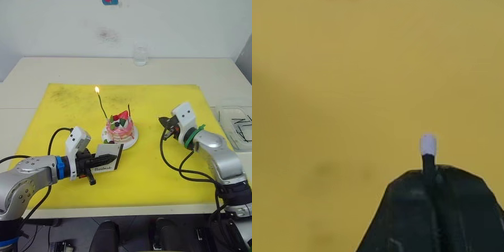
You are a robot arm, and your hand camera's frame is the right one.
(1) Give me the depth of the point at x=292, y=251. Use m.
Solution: 0.117
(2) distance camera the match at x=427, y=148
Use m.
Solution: 0.110
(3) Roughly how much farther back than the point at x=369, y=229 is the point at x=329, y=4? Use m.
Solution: 0.131
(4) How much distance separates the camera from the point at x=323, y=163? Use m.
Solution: 0.138
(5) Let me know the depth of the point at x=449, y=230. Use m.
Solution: 0.072
